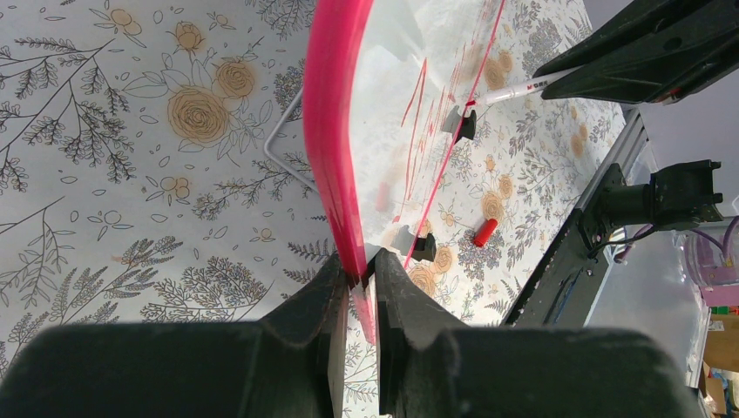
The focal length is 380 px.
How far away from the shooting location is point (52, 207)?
20.2 centimetres

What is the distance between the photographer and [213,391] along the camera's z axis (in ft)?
0.099

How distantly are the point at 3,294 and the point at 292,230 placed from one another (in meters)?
0.162

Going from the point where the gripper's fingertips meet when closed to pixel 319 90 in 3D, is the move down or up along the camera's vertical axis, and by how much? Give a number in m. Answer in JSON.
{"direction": "up", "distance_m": 0.040}

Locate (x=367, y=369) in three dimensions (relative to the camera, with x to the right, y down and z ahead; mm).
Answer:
(-3, 131, 312)

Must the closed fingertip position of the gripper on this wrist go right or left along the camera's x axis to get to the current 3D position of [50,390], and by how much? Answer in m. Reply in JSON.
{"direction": "left", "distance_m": 0.024}

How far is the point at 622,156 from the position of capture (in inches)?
27.77

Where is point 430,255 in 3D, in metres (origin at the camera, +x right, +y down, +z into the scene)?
(0.052, 0.037, 0.326)

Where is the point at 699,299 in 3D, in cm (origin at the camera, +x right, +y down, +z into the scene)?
(79.2, 20.8, 89.4)

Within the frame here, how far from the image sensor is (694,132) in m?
0.751

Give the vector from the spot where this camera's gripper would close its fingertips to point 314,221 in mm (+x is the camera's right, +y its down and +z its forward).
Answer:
(-43, -12, 148)

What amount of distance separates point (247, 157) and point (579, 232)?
1.648 feet

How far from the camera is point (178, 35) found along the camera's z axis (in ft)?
0.823

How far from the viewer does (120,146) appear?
0.224 m

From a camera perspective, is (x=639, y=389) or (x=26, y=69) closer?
(x=639, y=389)

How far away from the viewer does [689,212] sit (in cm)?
50.5

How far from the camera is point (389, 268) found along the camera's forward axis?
0.117 meters

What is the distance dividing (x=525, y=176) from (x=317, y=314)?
1.540ft

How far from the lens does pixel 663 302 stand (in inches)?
29.42

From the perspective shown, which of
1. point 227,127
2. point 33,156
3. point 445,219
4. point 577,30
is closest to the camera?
point 33,156

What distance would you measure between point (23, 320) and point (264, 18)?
0.248 m

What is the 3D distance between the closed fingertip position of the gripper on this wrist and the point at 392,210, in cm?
2.7

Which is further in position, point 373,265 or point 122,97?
point 122,97

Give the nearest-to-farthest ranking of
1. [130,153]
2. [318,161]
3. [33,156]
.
[318,161]
[33,156]
[130,153]

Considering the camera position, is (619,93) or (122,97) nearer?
(122,97)

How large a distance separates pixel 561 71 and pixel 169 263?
30.0 cm

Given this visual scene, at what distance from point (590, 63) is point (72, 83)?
0.327m
